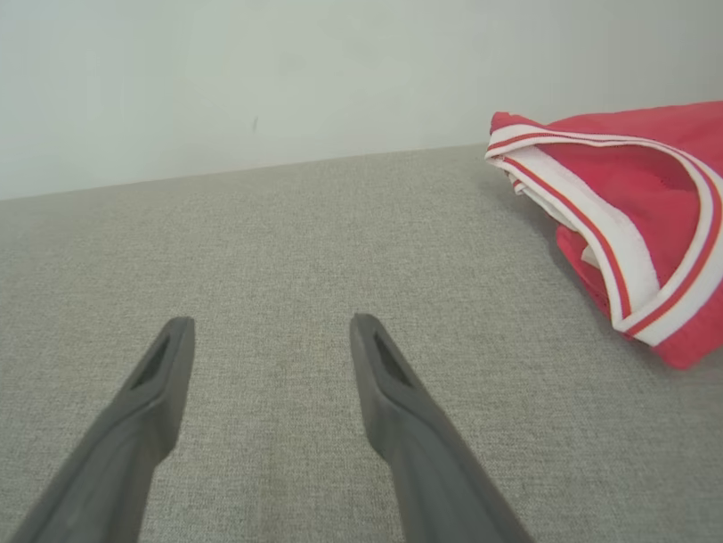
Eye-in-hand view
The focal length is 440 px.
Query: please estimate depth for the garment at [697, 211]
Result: 22.5 centimetres
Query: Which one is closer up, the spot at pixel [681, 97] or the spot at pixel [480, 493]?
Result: the spot at pixel [480, 493]
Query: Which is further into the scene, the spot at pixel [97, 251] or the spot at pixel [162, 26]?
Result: the spot at pixel [162, 26]
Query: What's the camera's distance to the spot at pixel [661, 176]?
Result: 25.9 centimetres
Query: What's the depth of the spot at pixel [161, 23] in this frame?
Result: 50.5 centimetres
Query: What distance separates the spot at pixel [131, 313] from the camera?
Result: 25.1 centimetres
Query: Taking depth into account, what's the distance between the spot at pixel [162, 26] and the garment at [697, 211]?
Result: 54.3 centimetres
